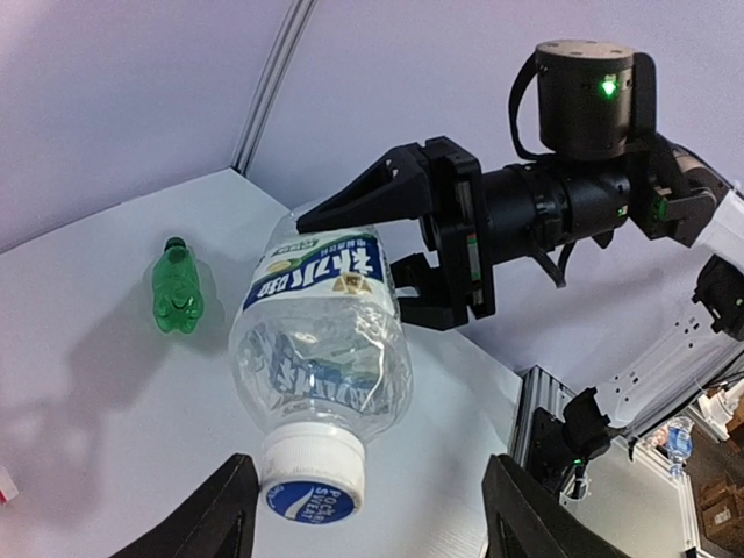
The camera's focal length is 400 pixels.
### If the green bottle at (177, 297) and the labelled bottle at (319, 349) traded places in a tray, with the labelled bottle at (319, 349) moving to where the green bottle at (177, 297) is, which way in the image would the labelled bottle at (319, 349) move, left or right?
left

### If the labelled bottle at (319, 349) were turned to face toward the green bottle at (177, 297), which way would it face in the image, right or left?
left

